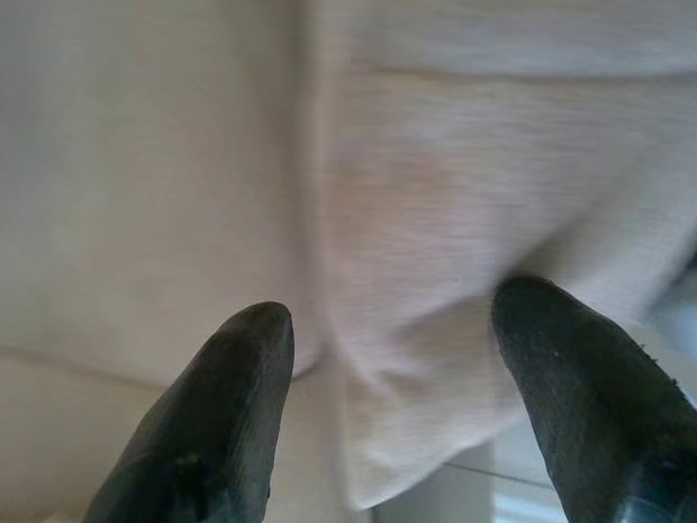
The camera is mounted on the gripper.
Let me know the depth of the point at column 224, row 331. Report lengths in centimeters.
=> ~8.2 cm
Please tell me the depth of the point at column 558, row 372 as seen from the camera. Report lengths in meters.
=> ~0.073 m
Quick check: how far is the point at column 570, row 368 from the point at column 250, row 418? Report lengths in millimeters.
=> ~50 mm
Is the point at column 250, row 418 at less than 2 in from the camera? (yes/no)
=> no
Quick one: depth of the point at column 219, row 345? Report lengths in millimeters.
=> ~76 mm
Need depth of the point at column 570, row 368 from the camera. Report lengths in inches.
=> ~2.8 in
